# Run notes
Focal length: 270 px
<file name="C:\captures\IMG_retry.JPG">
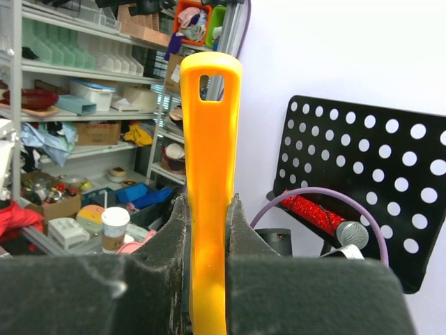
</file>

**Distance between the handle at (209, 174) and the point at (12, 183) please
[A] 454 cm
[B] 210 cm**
B

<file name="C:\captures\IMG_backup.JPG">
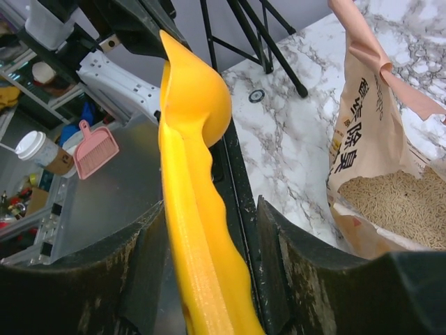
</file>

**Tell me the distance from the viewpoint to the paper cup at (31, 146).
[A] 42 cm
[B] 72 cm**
B

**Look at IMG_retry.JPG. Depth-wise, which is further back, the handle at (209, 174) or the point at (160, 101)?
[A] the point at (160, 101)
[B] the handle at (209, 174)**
A

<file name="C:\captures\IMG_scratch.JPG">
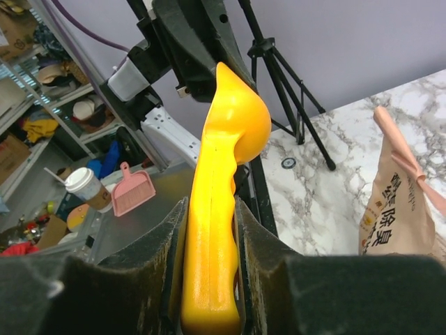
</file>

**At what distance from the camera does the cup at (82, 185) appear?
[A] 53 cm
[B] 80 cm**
B

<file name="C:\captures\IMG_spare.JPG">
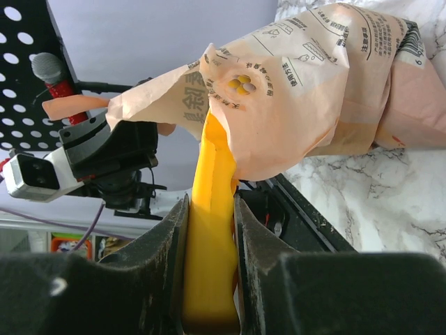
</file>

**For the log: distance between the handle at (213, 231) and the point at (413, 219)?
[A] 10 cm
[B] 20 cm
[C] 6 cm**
B

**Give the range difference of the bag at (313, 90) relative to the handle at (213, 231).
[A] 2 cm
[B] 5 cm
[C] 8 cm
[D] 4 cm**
B

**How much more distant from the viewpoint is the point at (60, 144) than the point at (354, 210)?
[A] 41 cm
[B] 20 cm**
A

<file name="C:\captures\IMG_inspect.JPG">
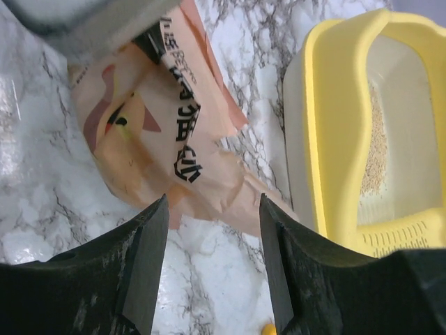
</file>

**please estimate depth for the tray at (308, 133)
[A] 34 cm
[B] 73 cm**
A

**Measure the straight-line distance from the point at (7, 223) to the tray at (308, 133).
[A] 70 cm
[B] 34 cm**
B

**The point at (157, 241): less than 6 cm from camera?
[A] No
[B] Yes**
A

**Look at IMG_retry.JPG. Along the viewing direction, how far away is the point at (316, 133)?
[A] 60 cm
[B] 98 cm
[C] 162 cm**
A

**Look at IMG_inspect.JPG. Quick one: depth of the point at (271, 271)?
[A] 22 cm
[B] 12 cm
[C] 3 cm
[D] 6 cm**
B

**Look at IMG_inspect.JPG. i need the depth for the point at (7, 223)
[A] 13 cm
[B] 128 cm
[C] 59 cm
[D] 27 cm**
D

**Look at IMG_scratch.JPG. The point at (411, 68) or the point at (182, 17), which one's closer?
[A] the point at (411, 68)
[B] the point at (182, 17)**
B

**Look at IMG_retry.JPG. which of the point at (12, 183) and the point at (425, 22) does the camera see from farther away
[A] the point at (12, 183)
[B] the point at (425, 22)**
A

